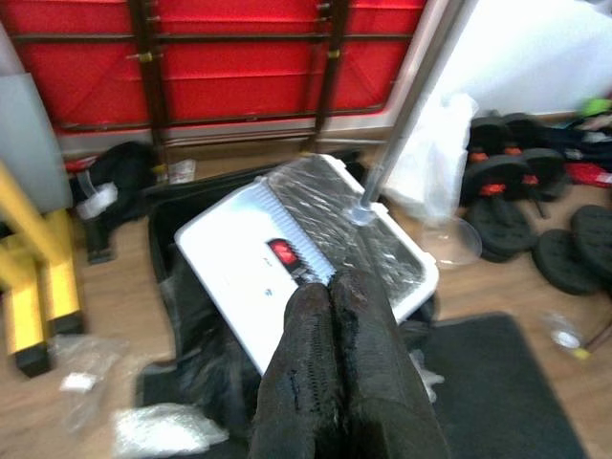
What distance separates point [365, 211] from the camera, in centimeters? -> 58.0 centimeters.
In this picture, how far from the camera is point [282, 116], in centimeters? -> 102.4 centimeters.
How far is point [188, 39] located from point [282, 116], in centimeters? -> 30.2 centimeters.
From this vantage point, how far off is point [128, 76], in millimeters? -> 828 millimeters.
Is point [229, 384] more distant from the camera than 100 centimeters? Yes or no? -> No.
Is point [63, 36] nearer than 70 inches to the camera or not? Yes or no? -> Yes.
